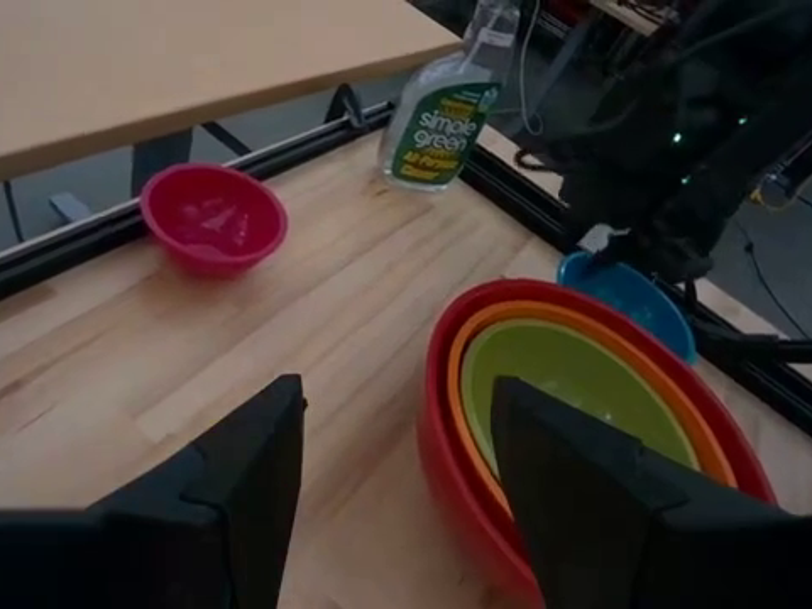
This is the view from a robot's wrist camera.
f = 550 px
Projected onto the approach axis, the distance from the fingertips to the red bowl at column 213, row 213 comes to 39.8 centimetres.
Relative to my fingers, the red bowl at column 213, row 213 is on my left.
